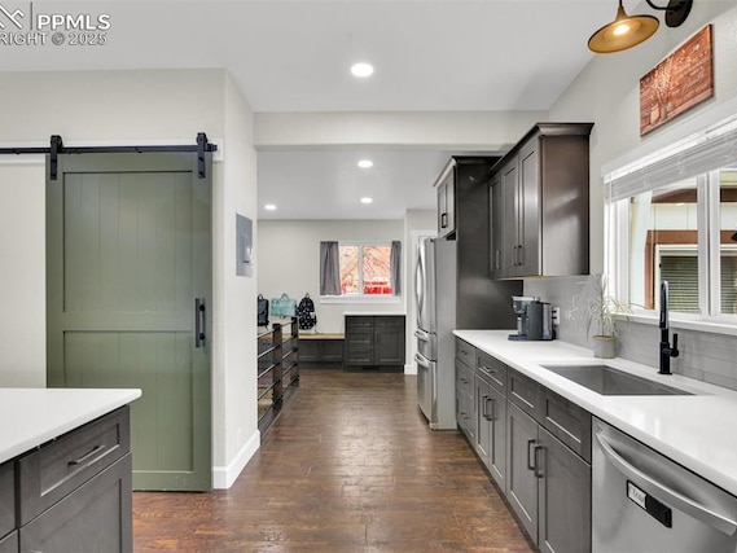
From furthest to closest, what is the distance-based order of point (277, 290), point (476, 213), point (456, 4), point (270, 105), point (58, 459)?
point (277, 290), point (476, 213), point (270, 105), point (456, 4), point (58, 459)

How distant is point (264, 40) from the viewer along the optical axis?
8.08 ft

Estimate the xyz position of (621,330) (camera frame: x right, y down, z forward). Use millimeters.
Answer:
(1400, 302, 2424)

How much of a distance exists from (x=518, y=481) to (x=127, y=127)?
3.18 m

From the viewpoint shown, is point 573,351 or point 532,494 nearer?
point 532,494

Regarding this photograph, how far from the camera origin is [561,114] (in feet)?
10.4

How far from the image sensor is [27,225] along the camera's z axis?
9.20 ft

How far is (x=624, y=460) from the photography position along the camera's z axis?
1.31 m

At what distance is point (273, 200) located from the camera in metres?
6.18

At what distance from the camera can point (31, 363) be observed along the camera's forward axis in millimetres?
2825

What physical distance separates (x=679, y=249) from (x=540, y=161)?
3.12 feet

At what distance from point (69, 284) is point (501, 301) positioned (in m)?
3.43

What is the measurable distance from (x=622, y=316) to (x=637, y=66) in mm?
1312

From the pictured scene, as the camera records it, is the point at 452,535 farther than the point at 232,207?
No

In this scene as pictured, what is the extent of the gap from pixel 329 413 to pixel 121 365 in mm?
2266

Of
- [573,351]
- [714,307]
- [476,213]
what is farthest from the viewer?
[476,213]

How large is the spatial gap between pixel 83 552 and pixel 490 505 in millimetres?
2126

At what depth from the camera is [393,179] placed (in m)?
5.08

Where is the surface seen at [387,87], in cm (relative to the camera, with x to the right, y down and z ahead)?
(13, -132, 303)

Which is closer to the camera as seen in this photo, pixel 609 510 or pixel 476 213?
pixel 609 510

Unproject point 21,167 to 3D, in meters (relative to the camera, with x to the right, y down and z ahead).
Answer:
(-2.27, -0.71, 2.80)

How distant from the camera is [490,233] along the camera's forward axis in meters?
4.00

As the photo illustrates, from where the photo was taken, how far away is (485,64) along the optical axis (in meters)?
2.73
